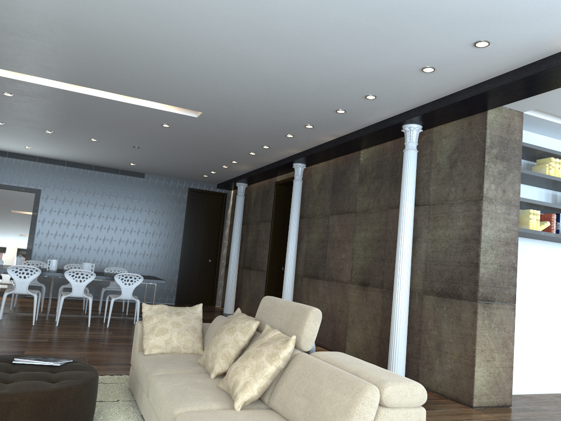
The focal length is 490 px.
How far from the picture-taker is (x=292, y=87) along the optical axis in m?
5.01

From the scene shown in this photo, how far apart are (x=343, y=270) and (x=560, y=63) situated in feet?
13.2

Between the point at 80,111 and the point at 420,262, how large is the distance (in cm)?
487

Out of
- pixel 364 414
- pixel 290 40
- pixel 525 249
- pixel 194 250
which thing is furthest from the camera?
pixel 194 250

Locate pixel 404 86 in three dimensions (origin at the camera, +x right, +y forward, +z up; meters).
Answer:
(1.20, 4.72, 1.20)

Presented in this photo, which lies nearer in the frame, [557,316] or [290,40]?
[290,40]

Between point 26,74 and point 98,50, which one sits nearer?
point 98,50

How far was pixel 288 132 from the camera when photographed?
6725 mm

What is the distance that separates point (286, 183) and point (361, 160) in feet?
8.93

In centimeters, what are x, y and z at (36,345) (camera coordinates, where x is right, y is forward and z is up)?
(-281, 559, -155)

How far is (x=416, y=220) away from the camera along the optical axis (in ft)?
18.6

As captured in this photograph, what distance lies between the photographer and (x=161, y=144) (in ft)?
27.0

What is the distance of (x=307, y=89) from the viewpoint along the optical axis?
16.5 ft

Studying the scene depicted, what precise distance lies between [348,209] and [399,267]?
6.11 feet

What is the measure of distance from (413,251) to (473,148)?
1.36m

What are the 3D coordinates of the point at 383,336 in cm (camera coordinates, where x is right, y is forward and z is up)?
(127, 596, -154)

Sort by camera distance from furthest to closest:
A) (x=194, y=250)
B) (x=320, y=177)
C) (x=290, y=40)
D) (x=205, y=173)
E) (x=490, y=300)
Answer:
(x=194, y=250) > (x=205, y=173) > (x=320, y=177) > (x=490, y=300) > (x=290, y=40)

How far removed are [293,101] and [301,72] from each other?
86cm

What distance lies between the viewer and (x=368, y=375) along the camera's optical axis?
7.68 feet

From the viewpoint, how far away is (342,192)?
7.31m

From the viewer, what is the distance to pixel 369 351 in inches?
243

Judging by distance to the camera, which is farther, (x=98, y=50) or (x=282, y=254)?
(x=282, y=254)

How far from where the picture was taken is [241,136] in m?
7.17
